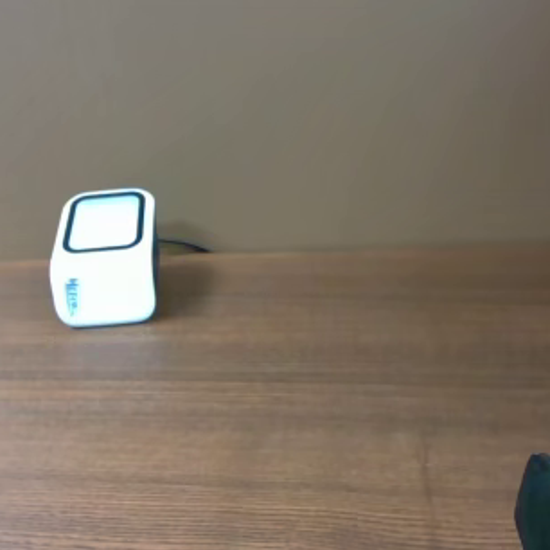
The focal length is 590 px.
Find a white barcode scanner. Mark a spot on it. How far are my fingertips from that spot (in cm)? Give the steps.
Where the fingertips would meet: pixel (236, 481), depth ~ 9.5 cm
White barcode scanner: pixel (105, 257), depth ~ 50.4 cm
Ahead = object depth - fingertip depth = 50.4 - 9.5 = 40.9 cm
Right of the fingertips ~ -11.4 cm
Down from the fingertips ~ -4.3 cm
Distance = sqrt(ahead**2 + right**2 + down**2) = sqrt(40.9**2 + (-11.4)**2 + (-4.3)**2) = 42.7 cm
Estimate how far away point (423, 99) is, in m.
0.56
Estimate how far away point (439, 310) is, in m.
0.50
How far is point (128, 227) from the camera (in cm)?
53.5
